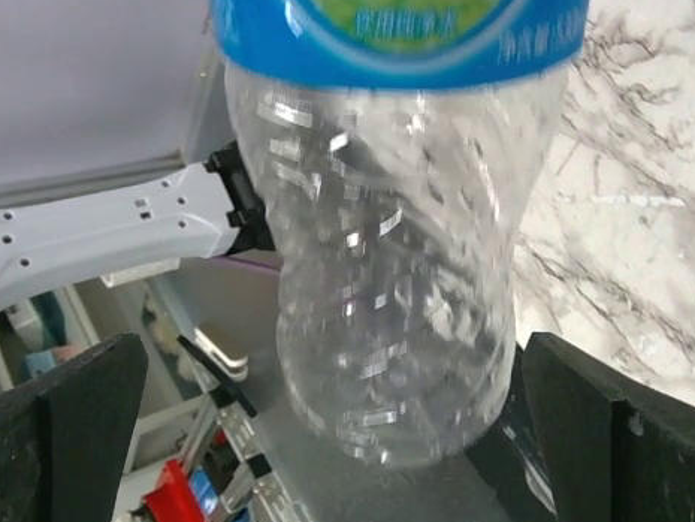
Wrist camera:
- forward distance from the fingertips along the gripper's pointing direction to the blue-capped bottle at (396,3) (m): 0.006
- the blue-capped bottle at (396,3) left-right relation to gripper: right
